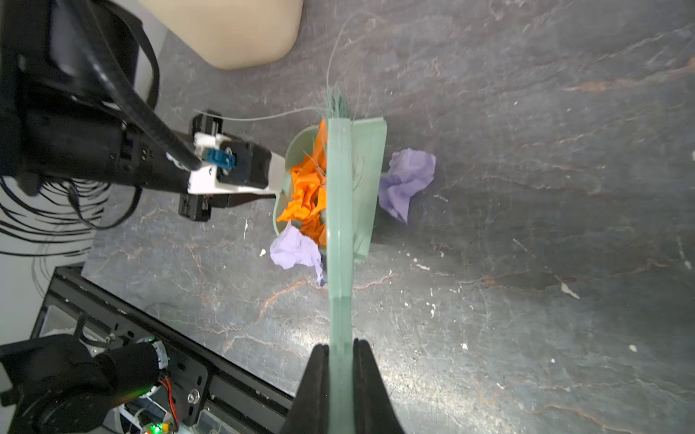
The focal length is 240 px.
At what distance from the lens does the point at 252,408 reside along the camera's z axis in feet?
0.957

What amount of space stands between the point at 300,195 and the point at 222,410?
27.1 cm

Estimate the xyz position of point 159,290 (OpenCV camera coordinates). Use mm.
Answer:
(-279, 109, 376)

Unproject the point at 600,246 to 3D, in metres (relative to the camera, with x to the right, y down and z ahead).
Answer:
(0.234, 0.025, 0.217)

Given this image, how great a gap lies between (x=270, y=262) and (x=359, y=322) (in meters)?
0.135

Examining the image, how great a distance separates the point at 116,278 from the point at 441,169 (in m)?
0.532

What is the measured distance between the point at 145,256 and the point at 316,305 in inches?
12.32

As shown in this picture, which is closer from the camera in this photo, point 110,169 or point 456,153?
point 110,169

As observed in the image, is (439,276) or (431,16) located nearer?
(439,276)

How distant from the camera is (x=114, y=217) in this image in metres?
0.442

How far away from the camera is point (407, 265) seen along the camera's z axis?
0.875ft

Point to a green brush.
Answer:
(340, 210)

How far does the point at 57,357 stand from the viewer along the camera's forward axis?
0.239m

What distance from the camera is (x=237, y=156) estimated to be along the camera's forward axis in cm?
18.0

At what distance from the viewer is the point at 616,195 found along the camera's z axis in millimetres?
220

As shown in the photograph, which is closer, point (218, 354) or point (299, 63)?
point (218, 354)

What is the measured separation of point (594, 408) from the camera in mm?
200

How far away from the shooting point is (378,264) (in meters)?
0.277
